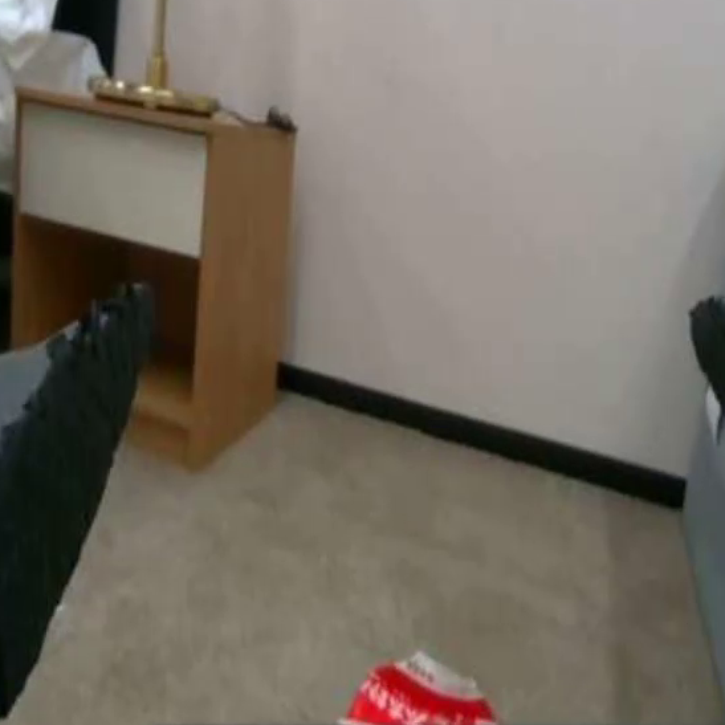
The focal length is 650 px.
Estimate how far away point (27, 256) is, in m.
1.17
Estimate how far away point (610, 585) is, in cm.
101.2
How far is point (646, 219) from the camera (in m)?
1.21
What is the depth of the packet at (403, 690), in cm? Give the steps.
Physical size: about 13.9 cm
Opposite edges: (357, 689), (481, 692)
Apparent size = sqrt((481 - 357)^2 + (692 - 689)^2) = 124 px
Depth = focal length * physical size / apparent size = 650 * 13.9 / 124 = 72.9 cm
